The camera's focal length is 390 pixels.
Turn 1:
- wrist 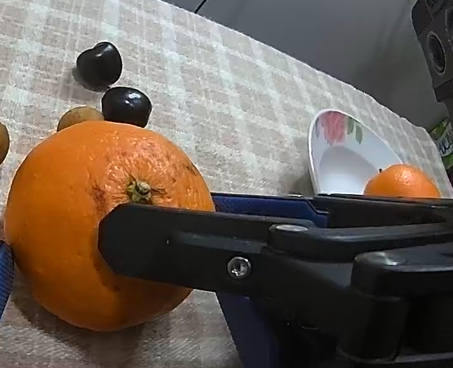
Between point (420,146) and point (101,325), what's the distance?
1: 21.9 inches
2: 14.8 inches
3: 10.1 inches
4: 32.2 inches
1
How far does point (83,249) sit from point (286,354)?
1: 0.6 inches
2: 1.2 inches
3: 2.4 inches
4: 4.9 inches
3
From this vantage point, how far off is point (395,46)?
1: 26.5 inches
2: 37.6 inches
1
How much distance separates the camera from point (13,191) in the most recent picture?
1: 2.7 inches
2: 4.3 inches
2
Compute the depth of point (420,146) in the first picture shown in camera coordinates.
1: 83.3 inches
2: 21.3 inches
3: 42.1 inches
2
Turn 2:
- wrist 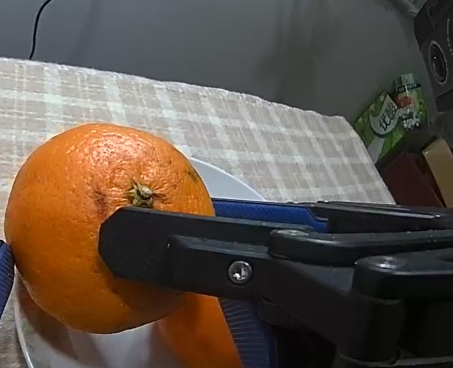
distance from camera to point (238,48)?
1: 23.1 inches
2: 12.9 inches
1
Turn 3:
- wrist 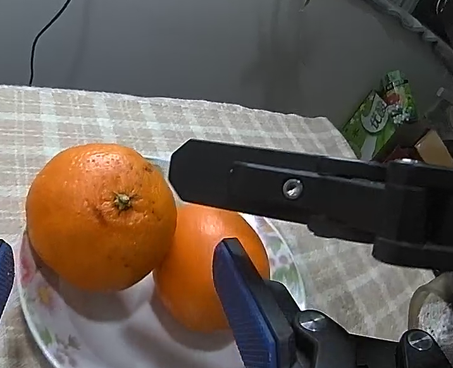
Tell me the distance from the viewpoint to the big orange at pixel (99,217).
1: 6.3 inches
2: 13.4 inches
1
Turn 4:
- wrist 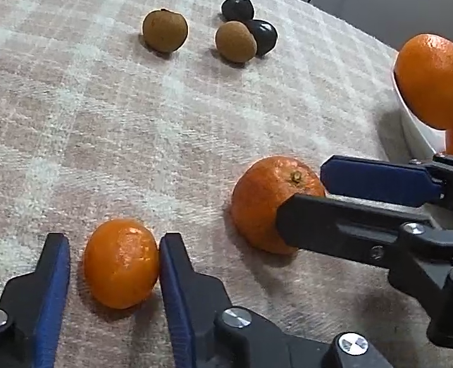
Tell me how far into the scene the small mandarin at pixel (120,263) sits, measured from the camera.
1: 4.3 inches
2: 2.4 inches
1
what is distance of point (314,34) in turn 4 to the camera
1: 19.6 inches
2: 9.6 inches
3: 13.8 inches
3
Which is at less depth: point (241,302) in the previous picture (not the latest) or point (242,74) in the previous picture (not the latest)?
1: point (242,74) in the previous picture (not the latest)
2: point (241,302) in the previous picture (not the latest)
2
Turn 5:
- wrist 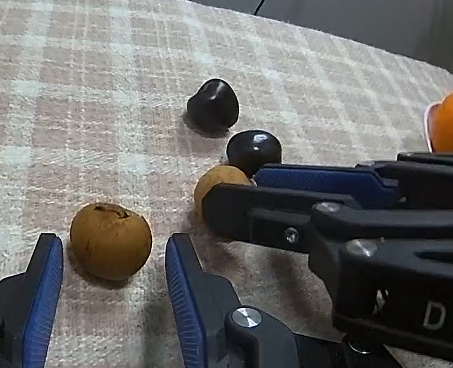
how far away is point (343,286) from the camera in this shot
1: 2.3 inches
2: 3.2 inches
2
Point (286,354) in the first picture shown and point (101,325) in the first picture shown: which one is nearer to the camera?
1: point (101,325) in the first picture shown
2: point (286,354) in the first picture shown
2
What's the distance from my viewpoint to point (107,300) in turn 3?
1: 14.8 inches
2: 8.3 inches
2
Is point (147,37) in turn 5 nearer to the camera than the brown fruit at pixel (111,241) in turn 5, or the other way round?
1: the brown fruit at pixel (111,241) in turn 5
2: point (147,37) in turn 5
1
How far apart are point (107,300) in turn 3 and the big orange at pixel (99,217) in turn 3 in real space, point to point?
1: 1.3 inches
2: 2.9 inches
2
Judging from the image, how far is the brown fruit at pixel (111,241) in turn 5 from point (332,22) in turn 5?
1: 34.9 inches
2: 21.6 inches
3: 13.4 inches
2
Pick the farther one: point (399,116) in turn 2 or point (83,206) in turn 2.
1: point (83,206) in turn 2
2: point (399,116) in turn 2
2
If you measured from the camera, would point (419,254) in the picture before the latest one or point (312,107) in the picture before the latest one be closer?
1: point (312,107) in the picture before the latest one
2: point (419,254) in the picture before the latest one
2
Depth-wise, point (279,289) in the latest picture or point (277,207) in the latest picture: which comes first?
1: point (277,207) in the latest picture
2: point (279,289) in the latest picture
1
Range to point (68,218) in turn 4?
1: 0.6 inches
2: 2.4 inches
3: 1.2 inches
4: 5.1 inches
4
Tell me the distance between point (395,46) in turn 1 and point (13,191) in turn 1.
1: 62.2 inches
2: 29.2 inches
2
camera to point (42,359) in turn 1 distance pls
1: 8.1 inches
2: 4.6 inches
2
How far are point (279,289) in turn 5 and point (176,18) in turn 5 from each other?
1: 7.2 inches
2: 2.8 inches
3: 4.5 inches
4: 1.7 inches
1
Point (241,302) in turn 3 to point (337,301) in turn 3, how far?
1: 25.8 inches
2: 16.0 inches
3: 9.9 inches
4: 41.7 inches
3
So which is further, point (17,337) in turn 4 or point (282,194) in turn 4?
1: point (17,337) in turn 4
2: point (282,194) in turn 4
2
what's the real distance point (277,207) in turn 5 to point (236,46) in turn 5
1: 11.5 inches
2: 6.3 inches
2
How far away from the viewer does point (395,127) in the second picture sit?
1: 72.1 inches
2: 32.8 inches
2
